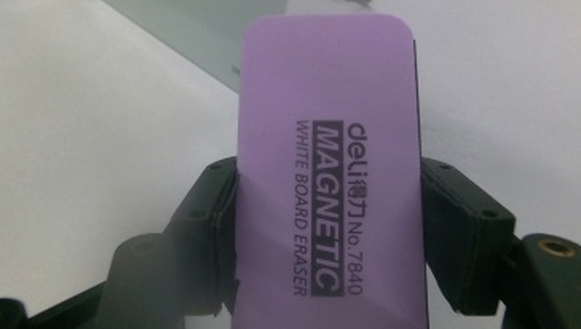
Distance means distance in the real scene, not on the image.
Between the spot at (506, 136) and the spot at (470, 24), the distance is 11 cm.
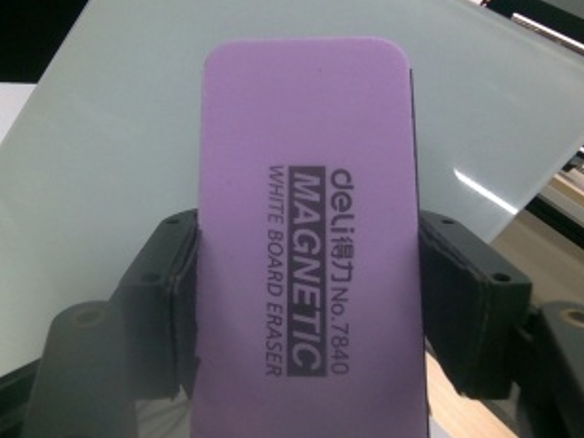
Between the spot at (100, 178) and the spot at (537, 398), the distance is 18 cm.
